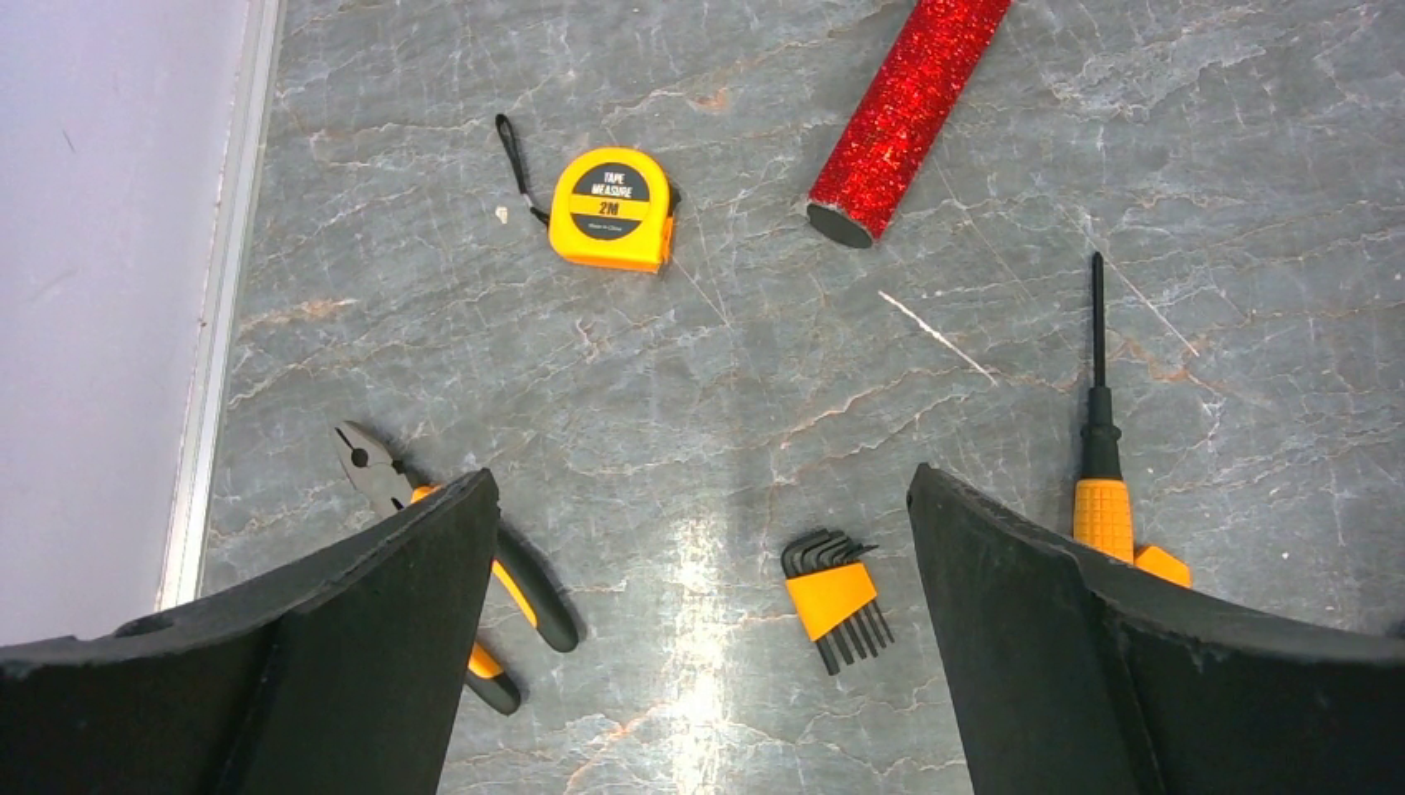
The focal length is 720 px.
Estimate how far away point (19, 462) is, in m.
0.350
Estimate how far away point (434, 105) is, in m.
0.394
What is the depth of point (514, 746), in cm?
33.7
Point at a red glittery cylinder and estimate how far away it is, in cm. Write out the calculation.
Location: (920, 81)
Opposite edges: (868, 90), (939, 130)
Apparent size = √((939 - 868)² + (130 - 90)²) = 81 px
Real size ≈ 3.7 cm
Distance = focal length · real size / apparent size = 720 · 3.7 / 81 = 32.9 cm
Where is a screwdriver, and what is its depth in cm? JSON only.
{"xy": [1099, 496], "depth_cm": 30.1}
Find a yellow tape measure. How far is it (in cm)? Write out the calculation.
Location: (607, 222)
Opposite edges: (564, 258), (592, 150)
Apparent size = √((592 - 564)² + (258 - 150)²) = 112 px
Real size ≈ 5.6 cm
Distance = focal length · real size / apparent size = 720 · 5.6 / 112 = 36.0 cm
